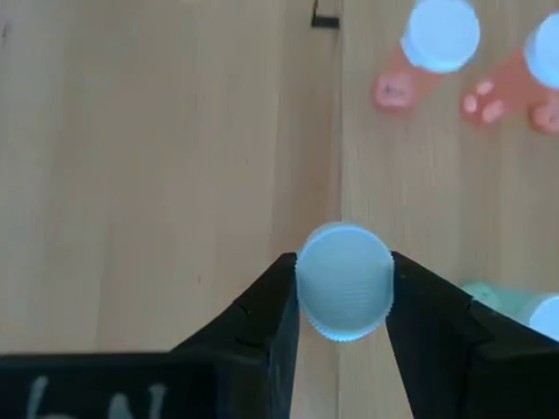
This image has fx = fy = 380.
Question: Determine the distance from the small green bottle located at (342, 281) to the point at (143, 250). A rough figure will do. Tell me briefly.
Answer: They're about 0.27 metres apart.

Question: Along the viewing direction, how far away is the small green bottle located at (342, 281)? A rough figure will do. Tell me briefly.
Answer: 0.09 metres, roughly.

Question: What's the camera's distance to the point at (404, 264)? A rough figure will do. Tell me briefly.
Answer: Estimated at 0.09 metres.

